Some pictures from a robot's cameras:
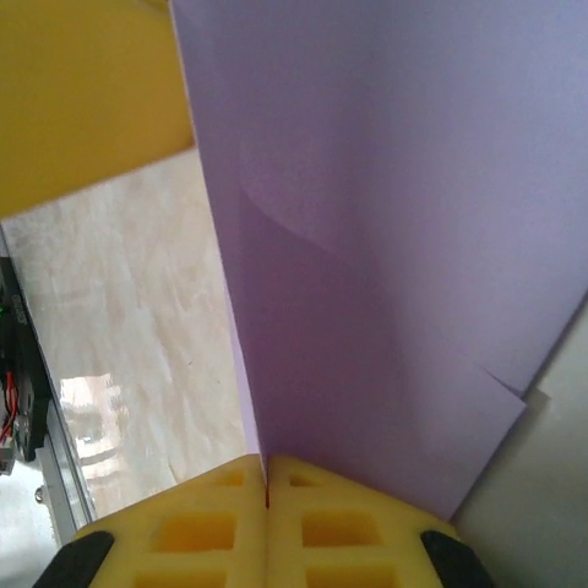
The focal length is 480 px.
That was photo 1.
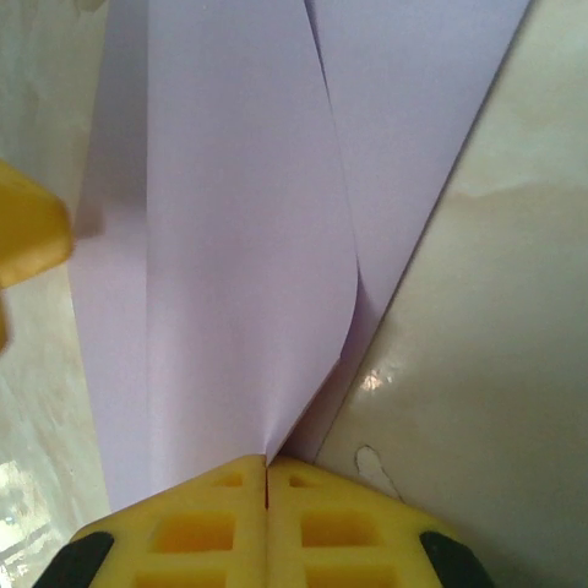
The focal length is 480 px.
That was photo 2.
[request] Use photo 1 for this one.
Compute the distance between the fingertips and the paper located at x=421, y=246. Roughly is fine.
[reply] 5 centimetres.
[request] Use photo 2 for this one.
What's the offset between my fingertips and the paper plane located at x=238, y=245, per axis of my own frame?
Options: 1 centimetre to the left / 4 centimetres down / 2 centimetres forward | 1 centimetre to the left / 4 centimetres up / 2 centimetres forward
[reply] 1 centimetre to the left / 4 centimetres up / 2 centimetres forward
